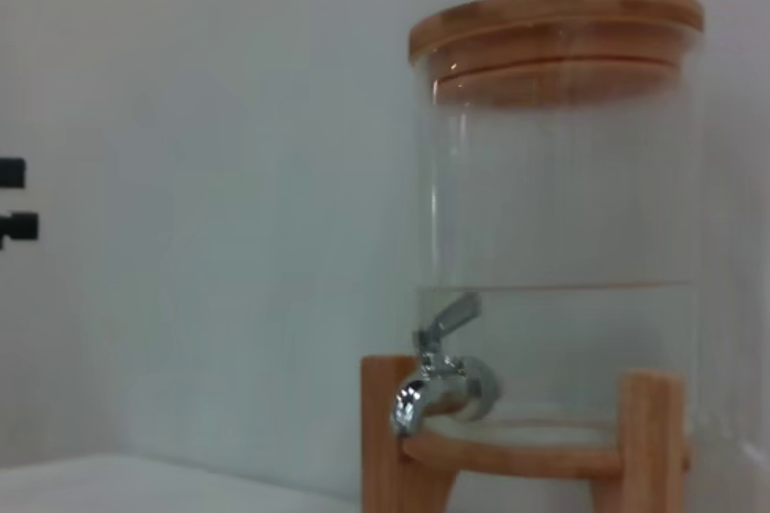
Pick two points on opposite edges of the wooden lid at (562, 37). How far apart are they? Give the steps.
Real span ≈ 14.7 cm
Edges: (408, 45), (701, 31)
Apparent span = √((701 - 408)² + (45 - 31)²) = 293 px
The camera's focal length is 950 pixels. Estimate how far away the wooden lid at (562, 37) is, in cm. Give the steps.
Depth = focal length · real span / apparent span = 950 · 14.7 / 293 = 47.7 cm
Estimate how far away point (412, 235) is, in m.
0.757
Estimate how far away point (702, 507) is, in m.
0.608
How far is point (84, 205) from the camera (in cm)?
109.3
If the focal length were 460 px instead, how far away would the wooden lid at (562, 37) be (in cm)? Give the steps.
Depth = focal length · real span / apparent span = 460 · 14.7 / 293 = 23.1 cm
